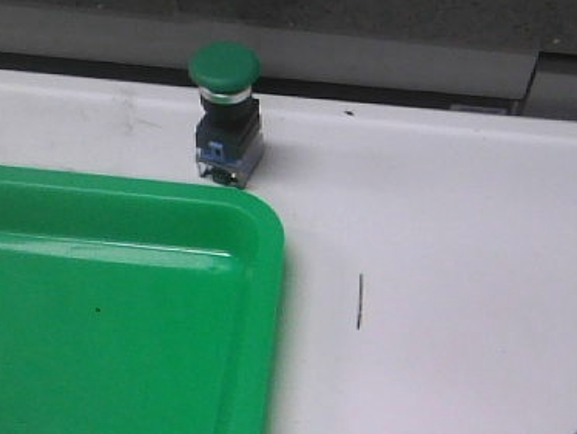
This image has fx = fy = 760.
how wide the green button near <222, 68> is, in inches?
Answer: About 1.4 in.
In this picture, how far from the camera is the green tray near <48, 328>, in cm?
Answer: Maybe 38.6 cm.
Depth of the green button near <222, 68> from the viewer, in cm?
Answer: It's about 40.3 cm away.
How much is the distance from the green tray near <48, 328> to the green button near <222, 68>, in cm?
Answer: Close to 16.2 cm.
